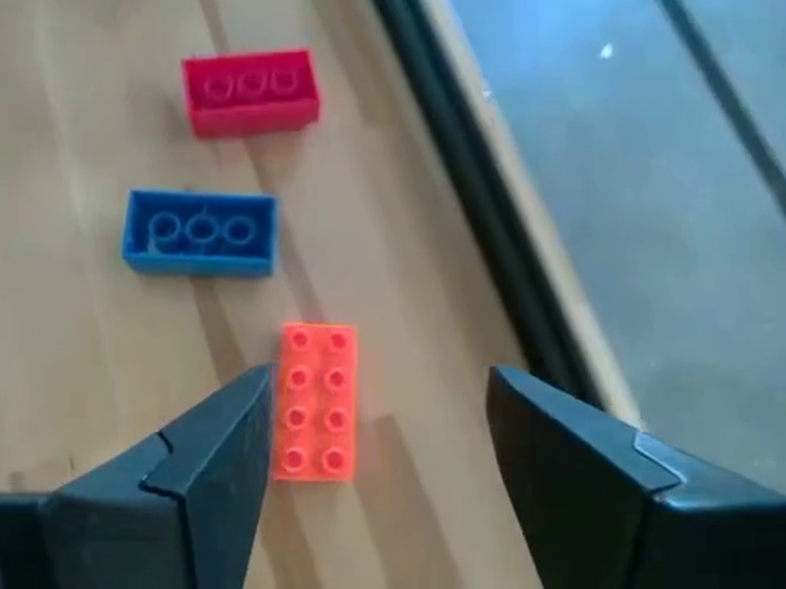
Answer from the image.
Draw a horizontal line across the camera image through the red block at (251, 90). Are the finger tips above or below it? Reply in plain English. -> The finger tips appear below the red block at (251, 90) in the camera image.
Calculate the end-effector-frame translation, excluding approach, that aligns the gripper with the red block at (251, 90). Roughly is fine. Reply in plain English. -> 5 cm to the left and 6 cm up in the end effector's frame.
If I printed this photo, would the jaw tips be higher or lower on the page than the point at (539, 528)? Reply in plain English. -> In the photo, the jaw tips appear higher than the point at (539, 528).
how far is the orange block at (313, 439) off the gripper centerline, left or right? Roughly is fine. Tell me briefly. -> 2 cm to the left, approximately.
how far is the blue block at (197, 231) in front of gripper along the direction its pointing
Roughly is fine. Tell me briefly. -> Looks like 14 cm.
